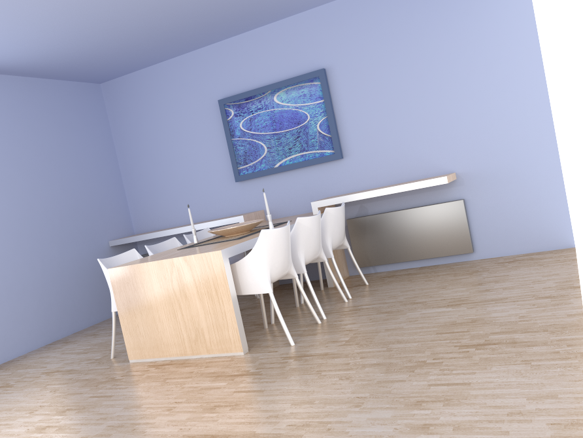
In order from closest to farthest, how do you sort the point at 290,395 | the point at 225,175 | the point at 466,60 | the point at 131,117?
1. the point at 290,395
2. the point at 466,60
3. the point at 225,175
4. the point at 131,117

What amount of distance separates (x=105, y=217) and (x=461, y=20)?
433 cm

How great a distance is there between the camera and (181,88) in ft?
21.4

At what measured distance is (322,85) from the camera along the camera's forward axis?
18.9 ft

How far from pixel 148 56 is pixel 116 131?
1181 millimetres

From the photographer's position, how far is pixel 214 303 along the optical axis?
154 inches

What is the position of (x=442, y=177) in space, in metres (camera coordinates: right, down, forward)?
(1.30, -0.35, 5.00)

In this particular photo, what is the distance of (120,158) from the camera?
7020mm

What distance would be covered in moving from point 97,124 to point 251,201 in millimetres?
2117

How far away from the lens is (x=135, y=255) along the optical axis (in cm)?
488

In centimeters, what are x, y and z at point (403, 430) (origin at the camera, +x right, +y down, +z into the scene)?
(45, 84, 230)

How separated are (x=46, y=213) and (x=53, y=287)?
76 centimetres

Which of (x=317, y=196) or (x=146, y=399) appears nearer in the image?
(x=146, y=399)

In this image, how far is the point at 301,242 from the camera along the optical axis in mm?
4437

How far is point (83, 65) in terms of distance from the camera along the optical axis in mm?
6033

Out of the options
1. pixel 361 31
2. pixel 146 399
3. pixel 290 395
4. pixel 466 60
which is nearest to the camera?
pixel 290 395

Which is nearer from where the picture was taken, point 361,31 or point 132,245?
point 361,31

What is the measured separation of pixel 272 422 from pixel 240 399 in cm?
43

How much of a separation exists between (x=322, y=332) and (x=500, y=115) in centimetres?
263

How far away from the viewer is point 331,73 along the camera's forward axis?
5771 millimetres

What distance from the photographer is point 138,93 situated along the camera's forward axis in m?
6.77

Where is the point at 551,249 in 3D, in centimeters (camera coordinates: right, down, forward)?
(231, 27, 515)

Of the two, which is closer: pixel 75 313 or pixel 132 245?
pixel 75 313
